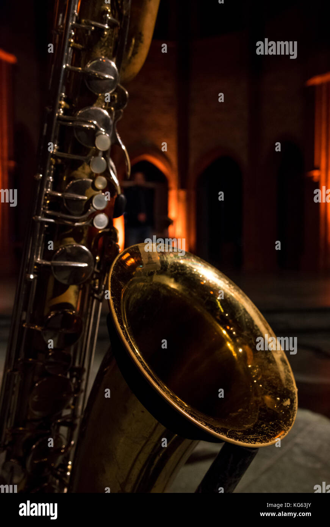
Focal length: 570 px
> depth from camera for the saxophone stand at (227, 469)
(A) 60.3 centimeters
(B) 20.3 centimeters
(C) 35.0 centimeters
C
> What's the z-distance of the brass saxophone bell at (198, 349) from the camera?
(A) 38.2 centimeters
(B) 107.0 centimeters
(C) 179.1 centimeters
(D) 63.9 centimeters
A
